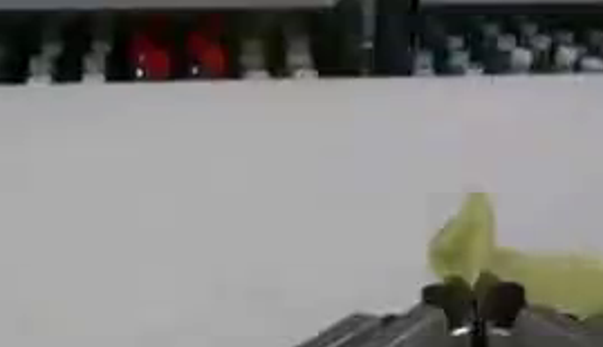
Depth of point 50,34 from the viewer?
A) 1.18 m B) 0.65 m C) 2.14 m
A) 1.18 m
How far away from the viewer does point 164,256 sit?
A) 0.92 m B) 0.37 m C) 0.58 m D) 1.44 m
B) 0.37 m
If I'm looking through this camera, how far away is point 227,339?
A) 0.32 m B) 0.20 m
A) 0.32 m
